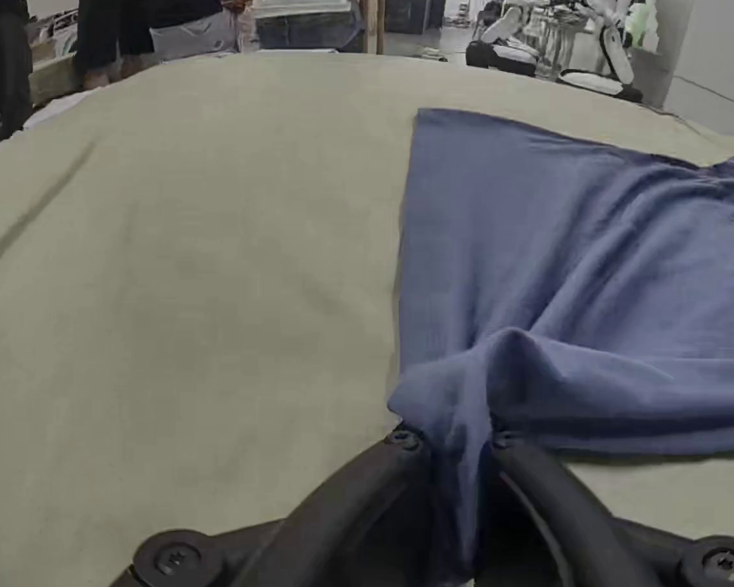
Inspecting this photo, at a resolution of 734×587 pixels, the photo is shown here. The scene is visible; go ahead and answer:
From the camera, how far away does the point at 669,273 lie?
0.611 ft

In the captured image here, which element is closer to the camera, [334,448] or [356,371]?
[334,448]

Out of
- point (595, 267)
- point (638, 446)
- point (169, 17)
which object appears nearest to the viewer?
point (638, 446)

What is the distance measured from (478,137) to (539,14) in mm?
3795

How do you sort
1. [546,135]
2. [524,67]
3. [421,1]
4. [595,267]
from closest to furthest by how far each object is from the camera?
[595,267] < [546,135] < [524,67] < [421,1]

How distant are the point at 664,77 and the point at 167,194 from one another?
3.514m

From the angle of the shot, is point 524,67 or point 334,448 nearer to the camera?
point 334,448

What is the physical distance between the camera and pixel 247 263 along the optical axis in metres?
0.208

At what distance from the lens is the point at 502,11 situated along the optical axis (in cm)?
266.3

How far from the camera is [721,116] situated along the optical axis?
177.7cm

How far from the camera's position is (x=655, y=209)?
24.5 cm

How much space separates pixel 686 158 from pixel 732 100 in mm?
3018

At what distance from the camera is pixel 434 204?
0.834ft

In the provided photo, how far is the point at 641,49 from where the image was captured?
2.280 metres

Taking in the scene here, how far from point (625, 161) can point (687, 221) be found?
0.144 meters

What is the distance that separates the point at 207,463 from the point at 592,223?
0.279 meters

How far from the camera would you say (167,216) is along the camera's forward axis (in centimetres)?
24.5

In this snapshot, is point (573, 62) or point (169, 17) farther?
point (573, 62)

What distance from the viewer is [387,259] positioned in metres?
0.211

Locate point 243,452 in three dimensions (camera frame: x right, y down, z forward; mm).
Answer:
(-49, 61, 130)

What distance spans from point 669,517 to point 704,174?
48.6cm

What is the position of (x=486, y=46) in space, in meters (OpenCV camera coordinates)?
(1.025, -2.336, 2.787)

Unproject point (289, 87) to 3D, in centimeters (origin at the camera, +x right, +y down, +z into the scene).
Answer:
(-14.0, -32.6, 53.2)
